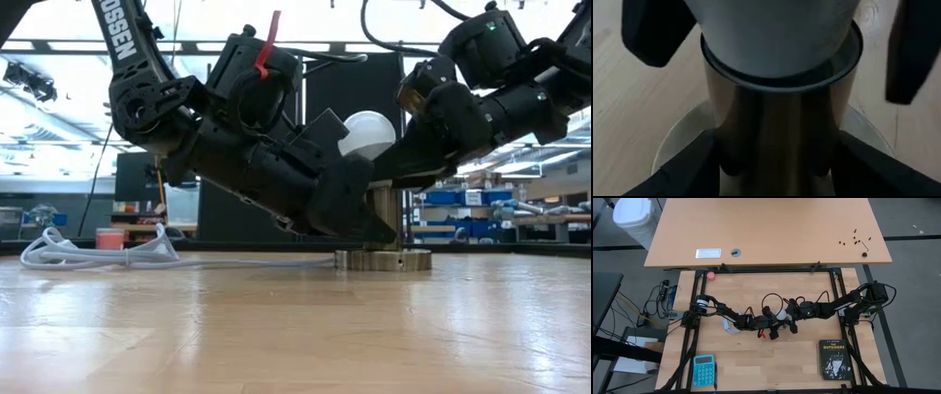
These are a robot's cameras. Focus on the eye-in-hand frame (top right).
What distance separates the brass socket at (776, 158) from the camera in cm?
8.6 cm.
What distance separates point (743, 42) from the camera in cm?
6.3 cm.
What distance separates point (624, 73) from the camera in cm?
18.8 cm.
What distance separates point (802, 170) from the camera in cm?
9.2 cm.
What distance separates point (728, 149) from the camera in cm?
9.2 cm.
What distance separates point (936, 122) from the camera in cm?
16.1 cm.
